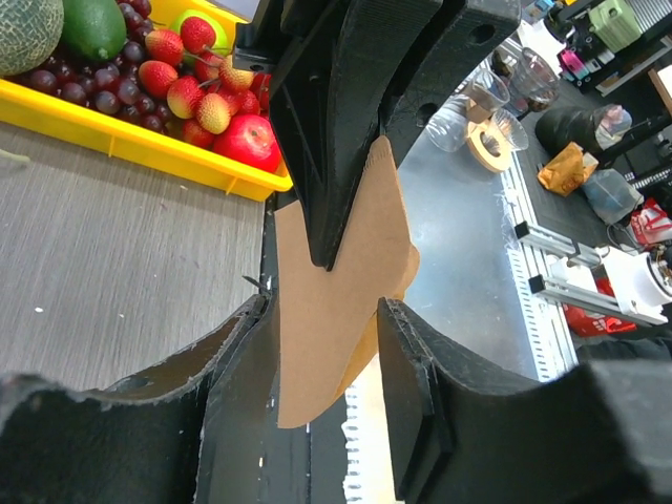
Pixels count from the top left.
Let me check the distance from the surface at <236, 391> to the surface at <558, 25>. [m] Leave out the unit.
1.442
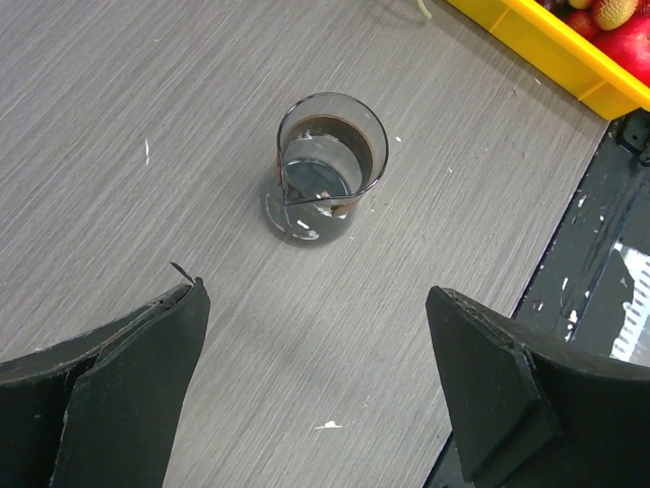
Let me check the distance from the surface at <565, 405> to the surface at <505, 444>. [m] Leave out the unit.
0.028
